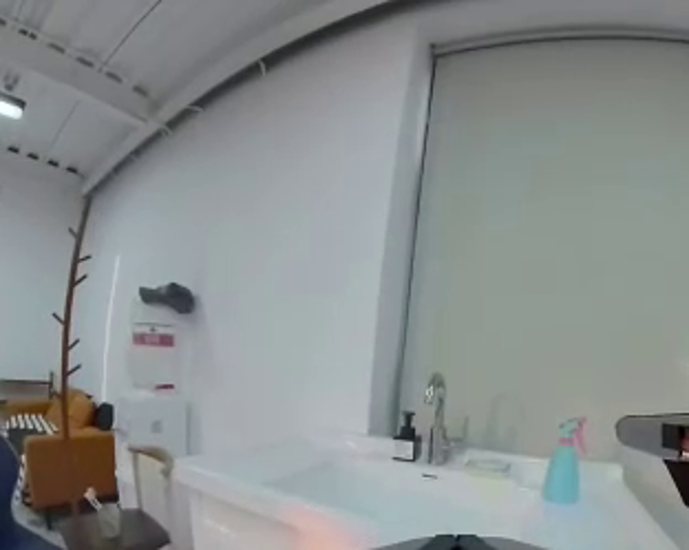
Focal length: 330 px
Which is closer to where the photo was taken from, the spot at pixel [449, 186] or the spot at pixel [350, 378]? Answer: spot at pixel [350, 378]
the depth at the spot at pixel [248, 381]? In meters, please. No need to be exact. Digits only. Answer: 1.4
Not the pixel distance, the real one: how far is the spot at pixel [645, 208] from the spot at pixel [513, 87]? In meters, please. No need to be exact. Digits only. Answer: 0.8
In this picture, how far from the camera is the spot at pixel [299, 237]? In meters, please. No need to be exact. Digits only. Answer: 1.4
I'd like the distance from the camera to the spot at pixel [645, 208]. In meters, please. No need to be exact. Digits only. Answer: 0.8
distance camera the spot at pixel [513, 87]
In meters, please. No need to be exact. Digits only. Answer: 1.3
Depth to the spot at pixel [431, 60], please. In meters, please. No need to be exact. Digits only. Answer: 1.6
